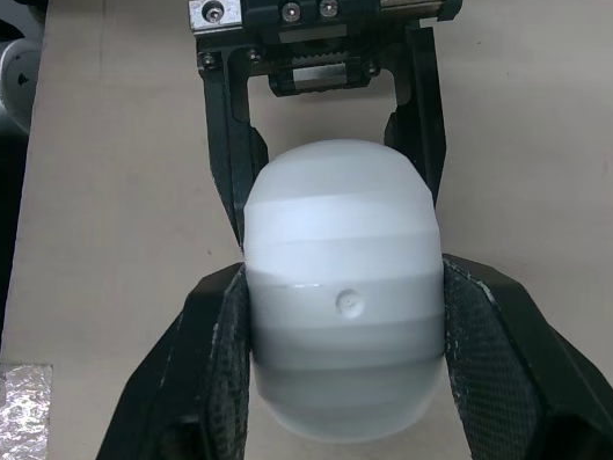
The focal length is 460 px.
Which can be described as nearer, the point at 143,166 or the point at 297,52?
the point at 297,52

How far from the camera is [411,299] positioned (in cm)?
8.8

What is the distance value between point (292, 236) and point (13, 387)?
180 mm

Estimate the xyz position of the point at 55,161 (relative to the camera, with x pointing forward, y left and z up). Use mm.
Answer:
(214, 118, 32)

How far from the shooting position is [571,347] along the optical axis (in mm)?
66

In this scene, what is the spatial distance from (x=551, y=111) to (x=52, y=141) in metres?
0.23

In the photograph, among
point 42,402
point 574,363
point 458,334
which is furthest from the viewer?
point 42,402

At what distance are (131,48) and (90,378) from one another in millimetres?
155

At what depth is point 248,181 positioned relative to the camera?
0.416 ft

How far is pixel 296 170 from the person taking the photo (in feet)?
0.33

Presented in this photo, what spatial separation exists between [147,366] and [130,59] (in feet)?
0.64

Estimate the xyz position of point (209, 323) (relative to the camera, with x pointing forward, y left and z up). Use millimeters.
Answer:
(72, 15, -15)

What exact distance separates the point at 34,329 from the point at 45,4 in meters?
0.20

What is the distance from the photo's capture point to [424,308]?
0.292 ft

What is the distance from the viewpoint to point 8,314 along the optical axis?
8.07 inches

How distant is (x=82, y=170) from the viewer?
21.3cm

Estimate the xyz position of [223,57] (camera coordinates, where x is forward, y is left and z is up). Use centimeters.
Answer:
(12.7, 2.3, 4.8)

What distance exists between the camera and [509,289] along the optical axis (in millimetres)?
75

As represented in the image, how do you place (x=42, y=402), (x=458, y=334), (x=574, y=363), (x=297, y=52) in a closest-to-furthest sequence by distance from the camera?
(x=574, y=363)
(x=458, y=334)
(x=297, y=52)
(x=42, y=402)

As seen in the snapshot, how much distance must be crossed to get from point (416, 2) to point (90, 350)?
0.18m

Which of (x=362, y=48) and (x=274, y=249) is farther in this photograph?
(x=362, y=48)

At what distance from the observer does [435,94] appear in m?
0.13

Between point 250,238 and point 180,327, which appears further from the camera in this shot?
point 250,238
